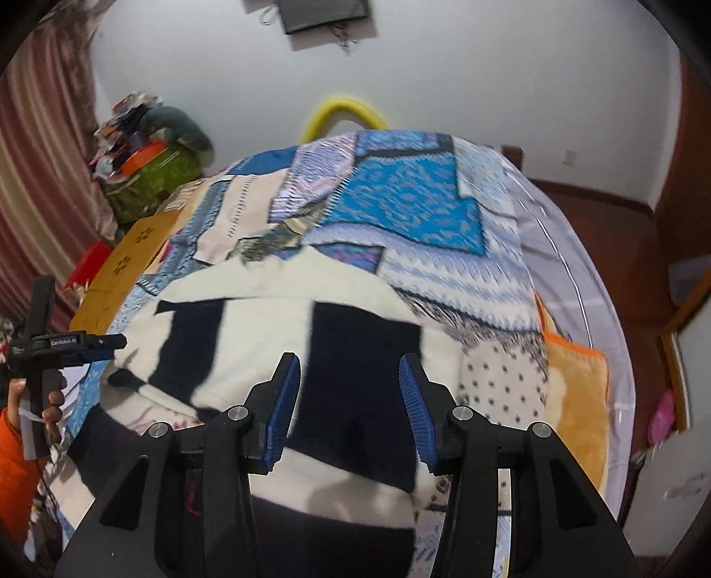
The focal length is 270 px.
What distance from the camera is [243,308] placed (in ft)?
0.871

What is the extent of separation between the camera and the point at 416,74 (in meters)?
0.946

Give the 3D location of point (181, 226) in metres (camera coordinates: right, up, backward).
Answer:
(-0.433, 0.180, -0.607)

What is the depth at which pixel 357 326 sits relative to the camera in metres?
0.243

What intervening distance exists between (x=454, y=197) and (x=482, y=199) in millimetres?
53

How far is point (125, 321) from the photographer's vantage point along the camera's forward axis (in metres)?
0.402

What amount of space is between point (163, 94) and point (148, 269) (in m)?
1.457

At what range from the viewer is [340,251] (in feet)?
1.140

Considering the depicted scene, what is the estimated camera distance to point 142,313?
34.3 centimetres

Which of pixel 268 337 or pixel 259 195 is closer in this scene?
pixel 268 337

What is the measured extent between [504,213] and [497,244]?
111 millimetres

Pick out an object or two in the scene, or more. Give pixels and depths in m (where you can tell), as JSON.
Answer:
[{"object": "orange blanket", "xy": [577, 391]}, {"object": "yellow tube", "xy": [342, 111], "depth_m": 1.168}]

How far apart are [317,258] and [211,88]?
155.1cm

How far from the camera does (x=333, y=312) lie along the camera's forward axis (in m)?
0.253

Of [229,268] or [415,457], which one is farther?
[229,268]

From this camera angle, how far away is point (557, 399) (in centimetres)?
22.3

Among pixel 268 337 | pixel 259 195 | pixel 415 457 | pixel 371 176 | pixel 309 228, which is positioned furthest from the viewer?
pixel 259 195

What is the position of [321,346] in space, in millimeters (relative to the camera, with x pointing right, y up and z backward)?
(-22, -43, -230)
